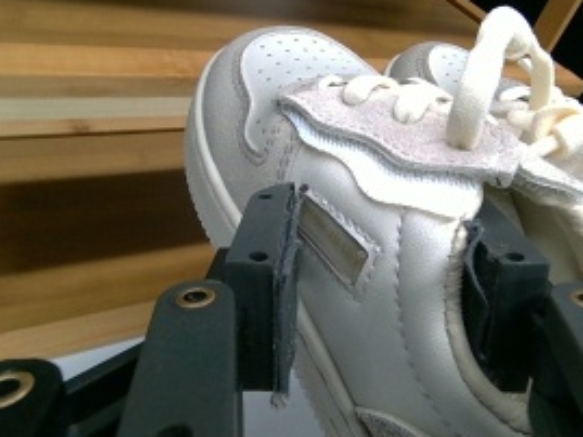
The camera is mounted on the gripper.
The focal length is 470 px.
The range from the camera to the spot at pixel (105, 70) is 18.3 cm.
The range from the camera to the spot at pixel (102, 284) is 32.9 cm.
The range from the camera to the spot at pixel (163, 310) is 6.8 cm.
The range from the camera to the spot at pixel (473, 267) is 8.0 cm.
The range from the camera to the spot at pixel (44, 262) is 33.0 cm.
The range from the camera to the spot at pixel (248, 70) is 14.9 cm.
